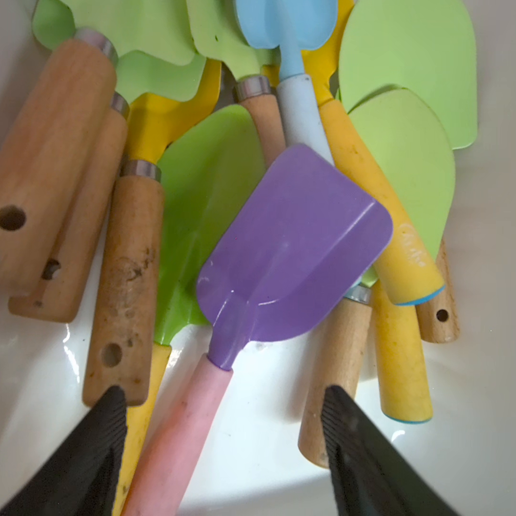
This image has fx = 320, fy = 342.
Measured against the claw, the storage box at x=507, y=241 lies right.
The sideways correction needed to align the end effector with the purple shovel at x=294, y=241 is 0.03 meters right.
To aim directly at the purple shovel at x=294, y=241, the end effector must shift, in its own camera frame, up.
The purple shovel at x=294, y=241 has a depth from the camera of 0.14 meters.
